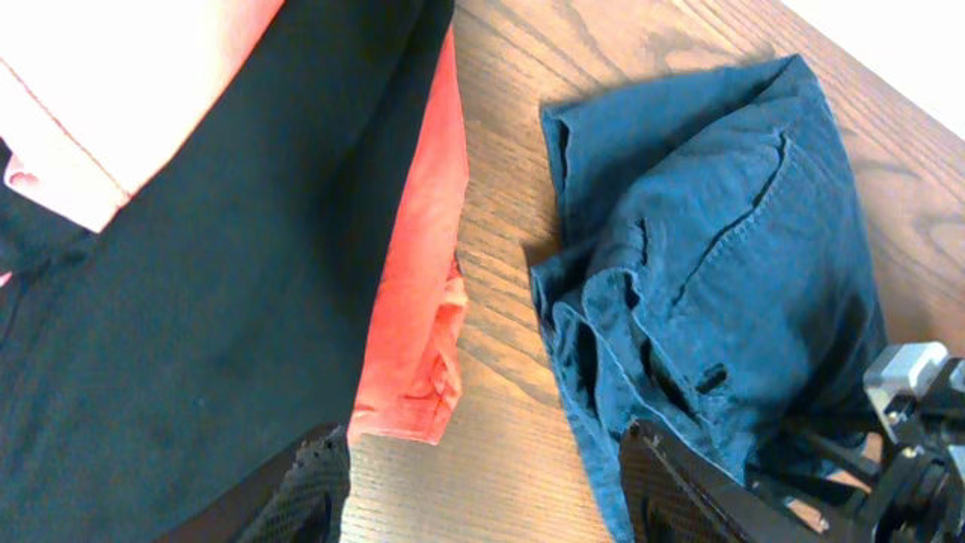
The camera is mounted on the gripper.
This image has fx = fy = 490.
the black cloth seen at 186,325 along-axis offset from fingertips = 4.1in
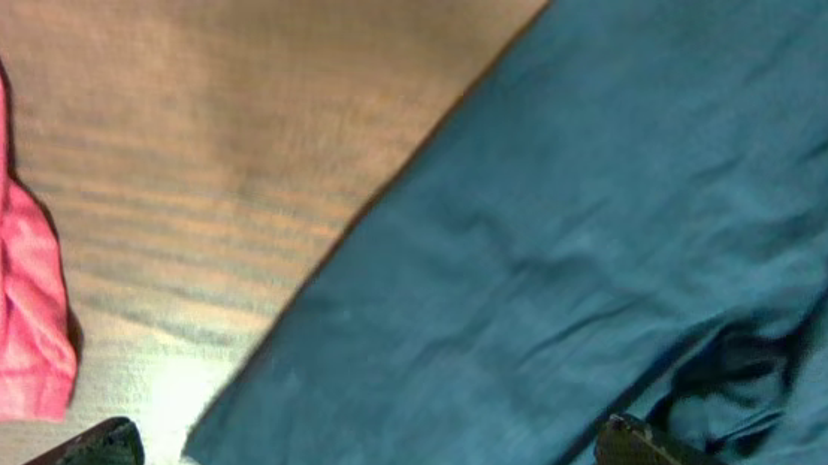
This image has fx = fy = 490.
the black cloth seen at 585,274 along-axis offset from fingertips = 6.5in
